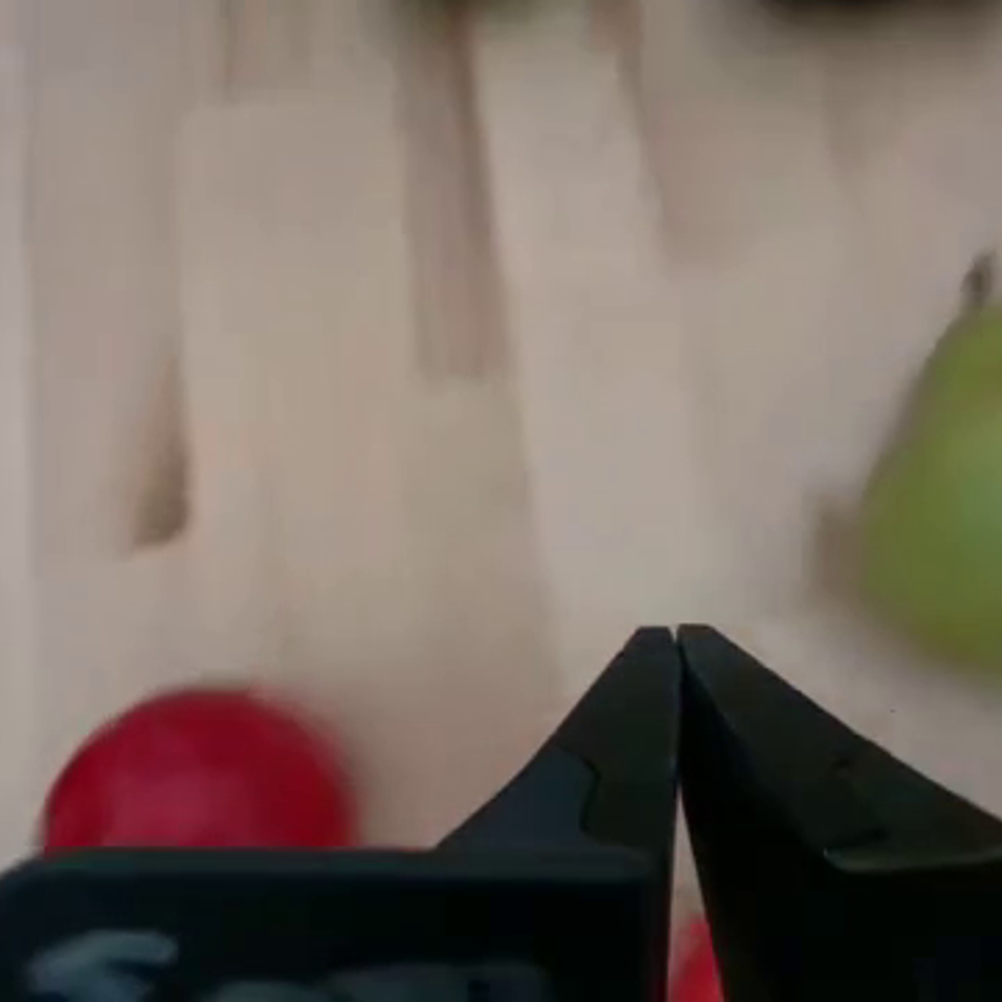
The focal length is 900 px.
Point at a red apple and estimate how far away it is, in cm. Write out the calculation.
Pixel: (204, 775)
Edges: (64, 770), (340, 767)
Apparent size = sqrt((340 - 64)^2 + (770 - 767)^2) = 276 px
Actual size: about 5.7 cm
Distance = focal length * actual size / apparent size = 900 * 5.7 / 276 = 18.6 cm
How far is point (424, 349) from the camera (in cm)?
24.5
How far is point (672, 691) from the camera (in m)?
0.085
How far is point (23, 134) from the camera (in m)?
0.270
